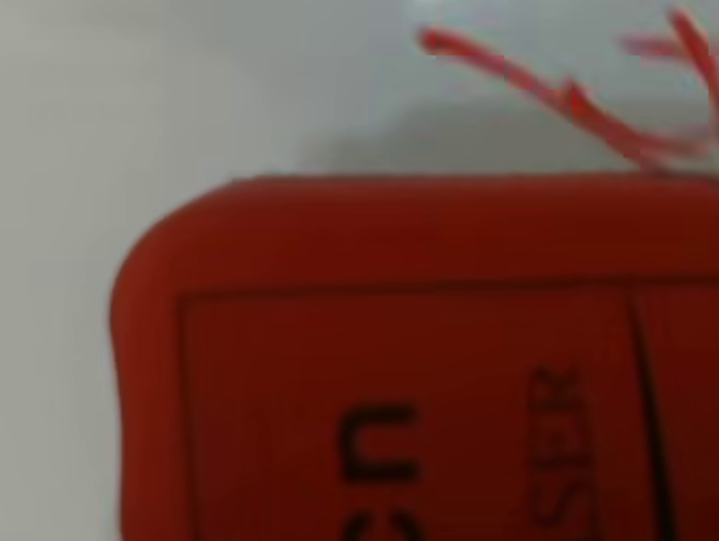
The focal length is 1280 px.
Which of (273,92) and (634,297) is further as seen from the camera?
(273,92)

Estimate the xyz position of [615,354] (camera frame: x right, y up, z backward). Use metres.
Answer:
(0.019, -0.006, -0.094)

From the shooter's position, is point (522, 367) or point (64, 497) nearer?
point (522, 367)

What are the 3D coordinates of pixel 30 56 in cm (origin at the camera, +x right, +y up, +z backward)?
(-4.8, 3.1, -19.4)

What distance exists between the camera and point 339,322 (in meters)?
0.095

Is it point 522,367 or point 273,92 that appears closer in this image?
point 522,367

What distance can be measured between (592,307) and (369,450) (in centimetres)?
2.0

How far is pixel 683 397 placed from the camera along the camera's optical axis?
3.70 inches

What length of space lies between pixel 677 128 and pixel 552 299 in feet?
0.351

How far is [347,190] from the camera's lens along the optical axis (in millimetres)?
98

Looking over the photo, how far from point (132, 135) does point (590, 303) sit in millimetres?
115

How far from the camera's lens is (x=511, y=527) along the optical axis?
0.095m

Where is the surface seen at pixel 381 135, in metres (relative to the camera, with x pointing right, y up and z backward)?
(0.003, 0.020, -0.194)

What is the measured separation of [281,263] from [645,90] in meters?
0.112

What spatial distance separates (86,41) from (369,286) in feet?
0.367

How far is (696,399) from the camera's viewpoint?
94mm

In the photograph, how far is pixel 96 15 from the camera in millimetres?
193

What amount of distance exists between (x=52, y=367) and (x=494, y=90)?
0.080 meters

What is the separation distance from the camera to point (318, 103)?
0.194 m

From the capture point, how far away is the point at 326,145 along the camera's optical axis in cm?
19.4

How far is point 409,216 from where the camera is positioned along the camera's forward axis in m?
0.096
